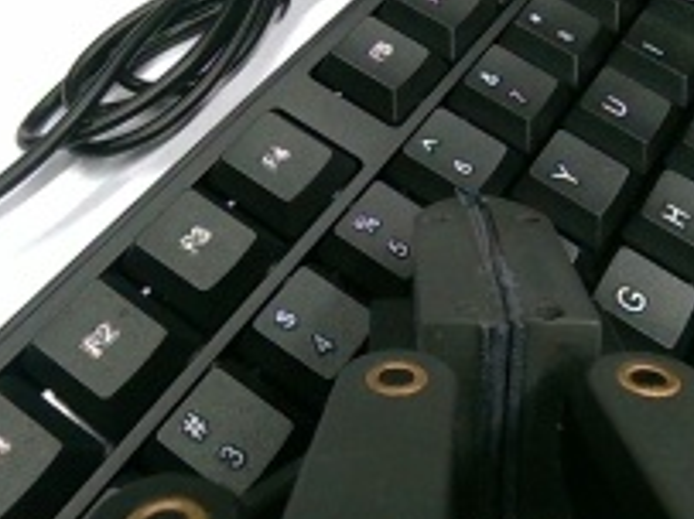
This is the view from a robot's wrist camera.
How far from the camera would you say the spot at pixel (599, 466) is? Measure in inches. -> 2.5 inches
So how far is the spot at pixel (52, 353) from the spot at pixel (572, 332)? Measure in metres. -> 0.069 metres
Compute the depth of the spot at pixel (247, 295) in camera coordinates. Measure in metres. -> 0.113 metres
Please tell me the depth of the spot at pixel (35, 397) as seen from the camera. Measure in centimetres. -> 10.4 centimetres
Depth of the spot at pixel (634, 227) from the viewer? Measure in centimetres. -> 11.8 centimetres
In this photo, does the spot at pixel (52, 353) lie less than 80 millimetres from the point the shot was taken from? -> Nope
